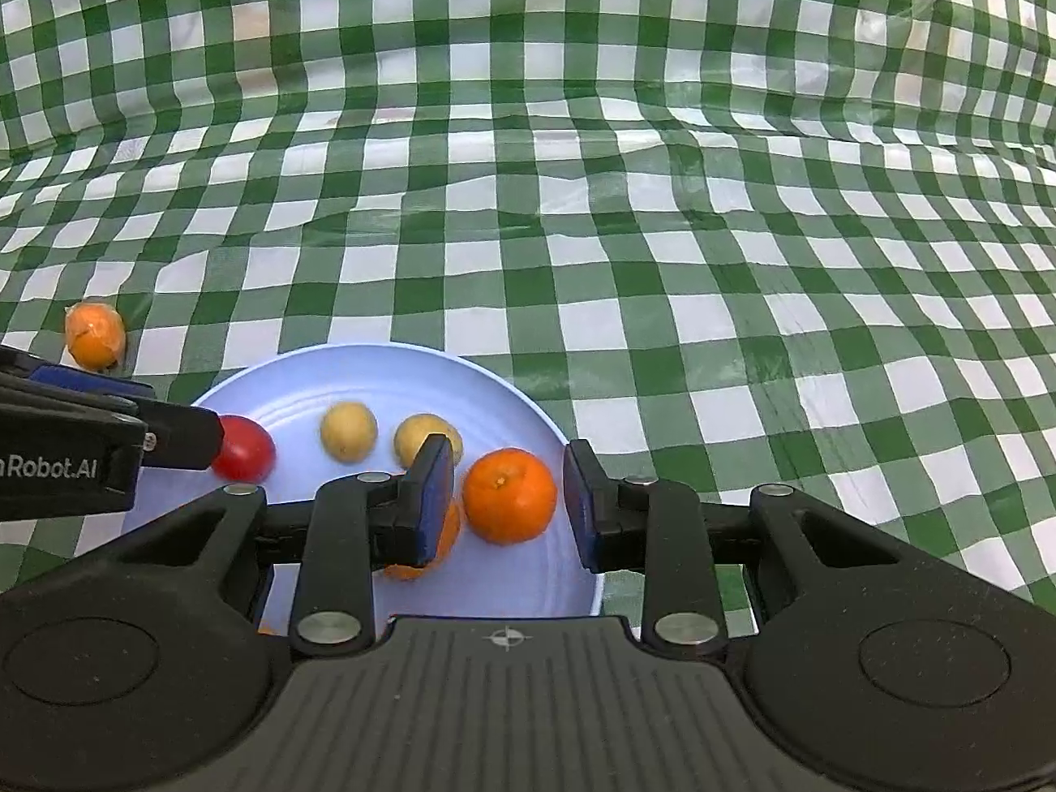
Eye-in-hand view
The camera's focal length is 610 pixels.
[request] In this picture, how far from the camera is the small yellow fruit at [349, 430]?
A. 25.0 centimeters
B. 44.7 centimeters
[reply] A
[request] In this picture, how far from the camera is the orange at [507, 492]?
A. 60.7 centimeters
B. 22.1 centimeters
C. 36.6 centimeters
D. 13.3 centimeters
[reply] B
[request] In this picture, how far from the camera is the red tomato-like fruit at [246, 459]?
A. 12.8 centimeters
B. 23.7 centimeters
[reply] B
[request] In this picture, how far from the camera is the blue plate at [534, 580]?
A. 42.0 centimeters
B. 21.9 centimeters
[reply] B
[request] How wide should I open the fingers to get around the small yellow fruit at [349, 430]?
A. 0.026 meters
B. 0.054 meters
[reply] A
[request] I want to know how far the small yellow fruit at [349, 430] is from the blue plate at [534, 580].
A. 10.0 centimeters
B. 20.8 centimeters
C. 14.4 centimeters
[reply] A
